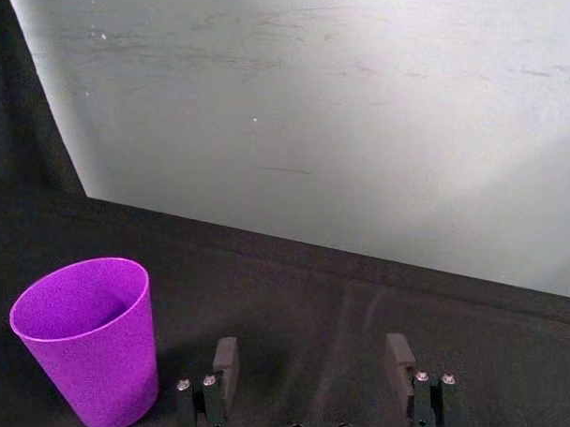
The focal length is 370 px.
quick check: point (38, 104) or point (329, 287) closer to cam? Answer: In the depth comparison of point (38, 104) and point (329, 287), the closer one is point (329, 287).
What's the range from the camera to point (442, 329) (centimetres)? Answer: Looking through the camera, point (442, 329) is about 28.4 centimeters away.
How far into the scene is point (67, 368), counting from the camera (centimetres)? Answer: The depth at point (67, 368) is 17.6 centimeters.
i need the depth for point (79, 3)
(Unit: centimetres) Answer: Looking through the camera, point (79, 3) is about 70.4 centimeters away.
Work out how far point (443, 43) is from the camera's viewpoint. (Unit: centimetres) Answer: In camera coordinates, point (443, 43) has a depth of 50.5 centimeters.
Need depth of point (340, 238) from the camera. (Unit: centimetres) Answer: The photo places point (340, 238) at a depth of 71.8 centimeters.
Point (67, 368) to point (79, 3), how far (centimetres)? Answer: A straight line from point (67, 368) to point (79, 3) would be 77.1 centimeters long.
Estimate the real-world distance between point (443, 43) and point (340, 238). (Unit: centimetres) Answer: A straight line from point (443, 43) to point (340, 238) would be 37.2 centimeters long.
